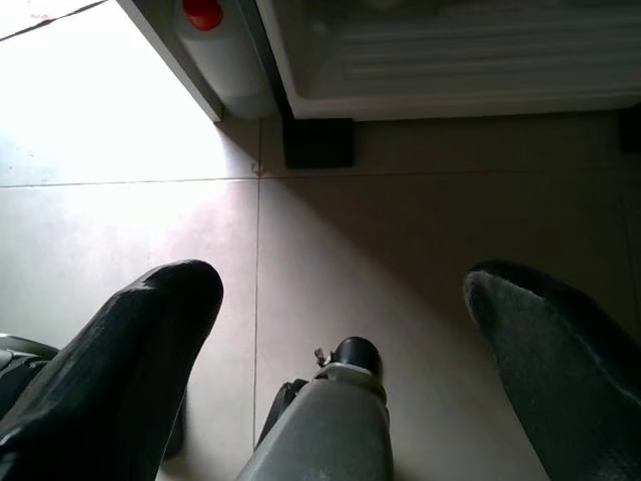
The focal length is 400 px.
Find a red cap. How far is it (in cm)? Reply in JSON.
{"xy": [198, 14], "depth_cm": 45.3}
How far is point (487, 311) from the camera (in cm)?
9.4
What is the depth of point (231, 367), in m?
0.629
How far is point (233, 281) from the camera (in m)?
0.653
